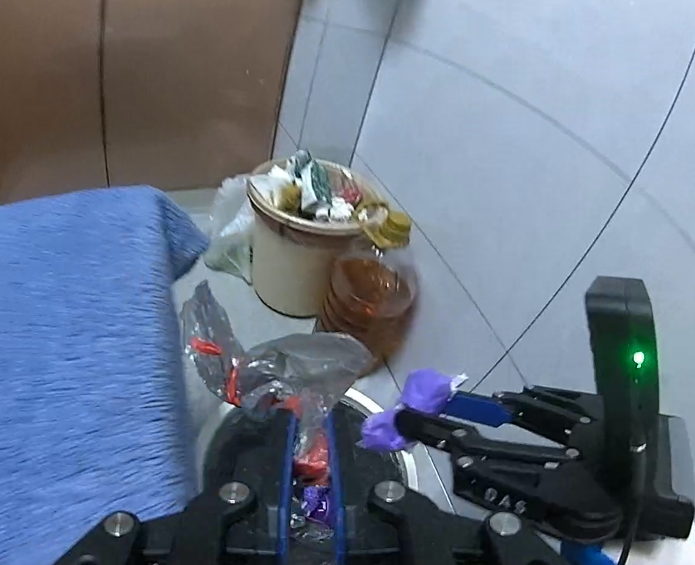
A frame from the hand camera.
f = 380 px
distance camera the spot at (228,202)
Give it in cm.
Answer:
77.7 cm
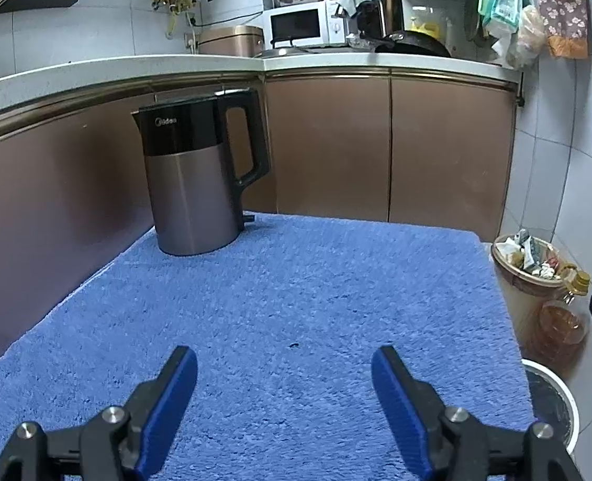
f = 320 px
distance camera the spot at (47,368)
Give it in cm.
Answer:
26.7 cm
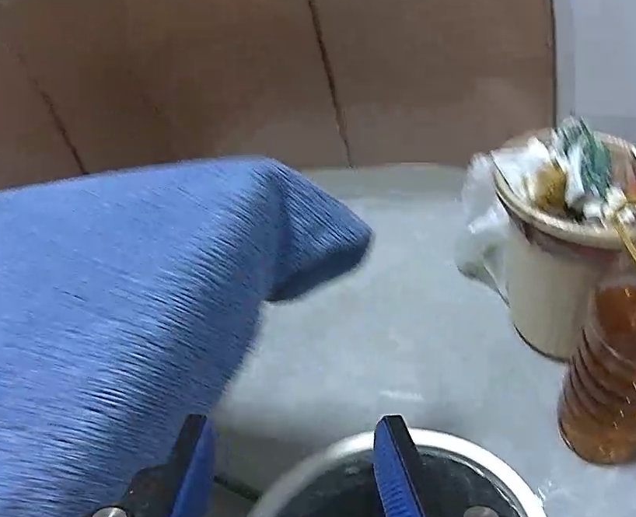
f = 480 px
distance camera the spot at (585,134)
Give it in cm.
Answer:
60.9 cm
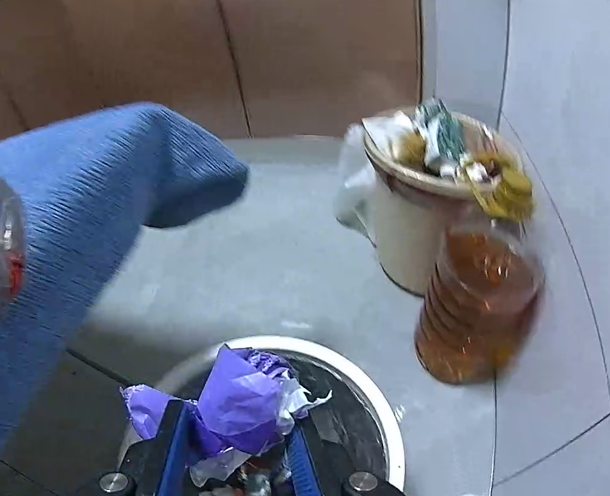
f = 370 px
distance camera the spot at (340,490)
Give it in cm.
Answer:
7.2 cm
